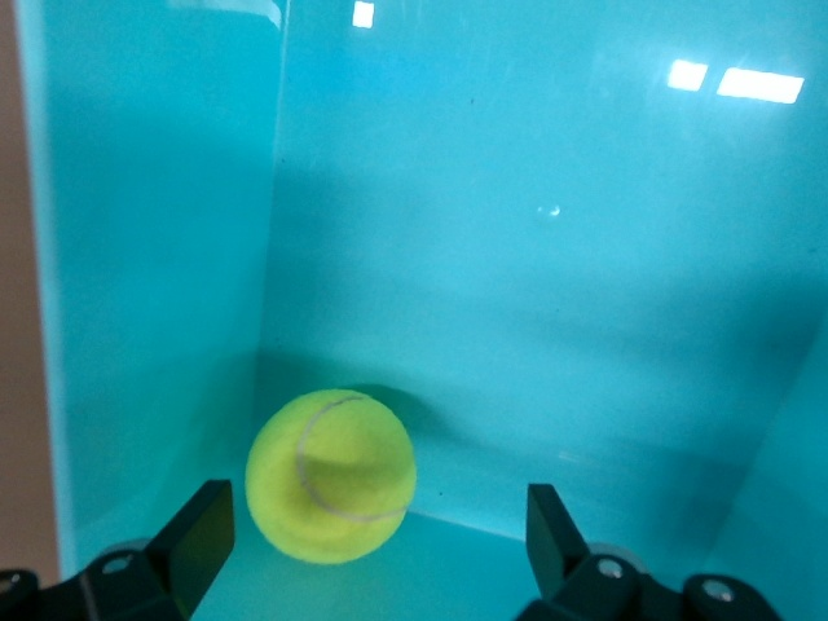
Q: Is the blue bin located at (518,259) rightward of where the gripper currently is? Yes or no?
A: Yes
Q: From fingertips to the yellow-green tennis ball located at (333,475), what's the distance?
A: 0.020 m
Q: Along the gripper's pointing direction, how far is the fingertip plane from the blue bin located at (518,259)?
A: 0.038 m
